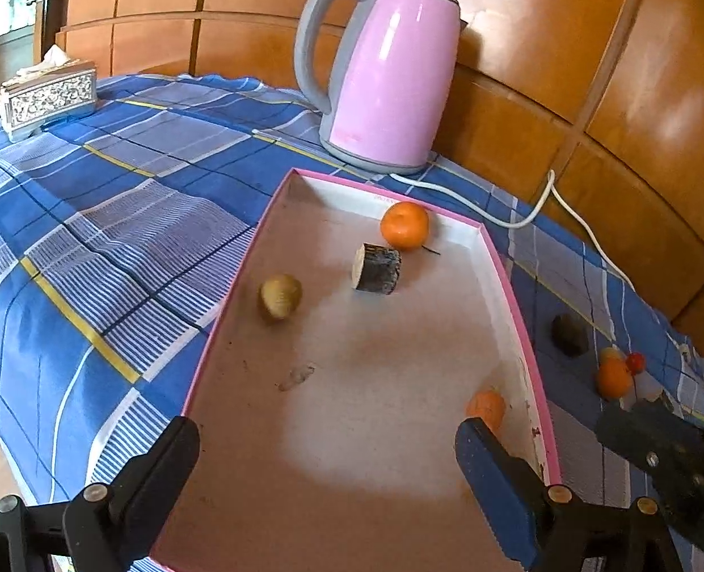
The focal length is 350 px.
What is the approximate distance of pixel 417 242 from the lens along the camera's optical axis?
27.1cm

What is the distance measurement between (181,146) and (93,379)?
1.001ft

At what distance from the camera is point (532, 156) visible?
0.467 metres

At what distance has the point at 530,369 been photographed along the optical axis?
0.194 meters

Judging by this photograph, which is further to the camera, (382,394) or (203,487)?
(382,394)

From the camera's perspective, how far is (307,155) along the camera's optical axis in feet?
1.261

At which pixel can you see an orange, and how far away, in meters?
[404, 225], 0.266 meters

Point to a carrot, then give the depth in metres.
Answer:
(487, 408), 0.174 metres

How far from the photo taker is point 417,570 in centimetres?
11.6

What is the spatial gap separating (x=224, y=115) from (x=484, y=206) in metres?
0.381

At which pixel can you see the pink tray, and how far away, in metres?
(239, 284), 0.181 metres

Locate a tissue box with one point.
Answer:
[49, 99]

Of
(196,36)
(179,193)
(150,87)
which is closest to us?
(179,193)

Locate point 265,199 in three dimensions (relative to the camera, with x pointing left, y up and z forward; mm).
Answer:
(76, 78, 297)

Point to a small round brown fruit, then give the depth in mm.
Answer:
(279,296), 189 mm

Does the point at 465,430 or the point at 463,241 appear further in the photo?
the point at 463,241

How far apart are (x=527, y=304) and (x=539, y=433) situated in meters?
0.160

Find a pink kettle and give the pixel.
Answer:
[380, 79]

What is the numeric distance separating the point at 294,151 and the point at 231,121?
0.126m

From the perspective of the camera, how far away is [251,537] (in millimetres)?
111

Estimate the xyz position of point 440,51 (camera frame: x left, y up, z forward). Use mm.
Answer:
(-100, 258, 310)

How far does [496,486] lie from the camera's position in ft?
0.248

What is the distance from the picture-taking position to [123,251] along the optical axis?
7.98 inches
